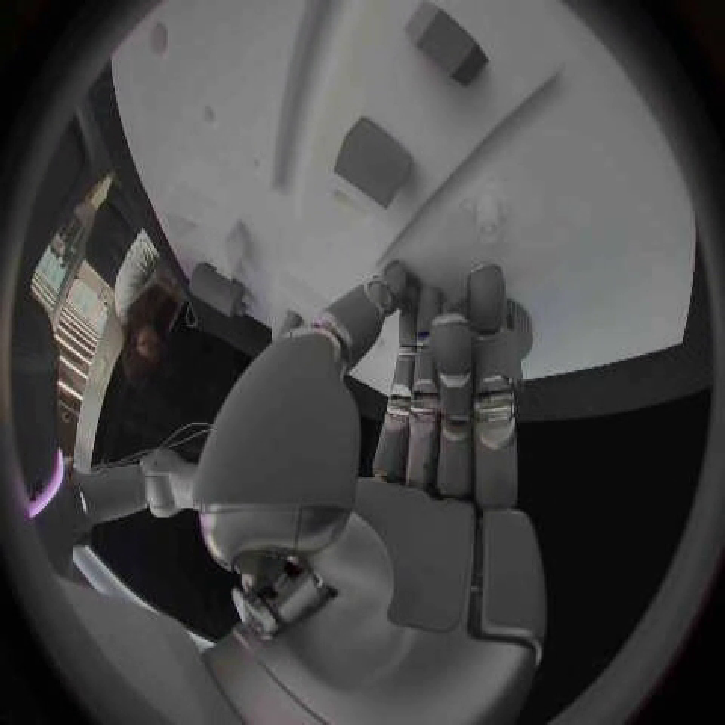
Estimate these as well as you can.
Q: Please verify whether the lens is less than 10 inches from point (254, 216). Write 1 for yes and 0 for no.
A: 1
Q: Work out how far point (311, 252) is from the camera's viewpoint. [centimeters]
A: Approximately 12.6 centimeters.
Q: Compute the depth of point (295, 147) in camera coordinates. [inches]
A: 2.8 inches from the camera.
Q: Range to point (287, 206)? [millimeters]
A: About 101 millimeters from the camera.
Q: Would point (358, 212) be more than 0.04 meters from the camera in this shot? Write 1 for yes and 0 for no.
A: 1
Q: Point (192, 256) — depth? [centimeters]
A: Close to 16.1 centimeters.
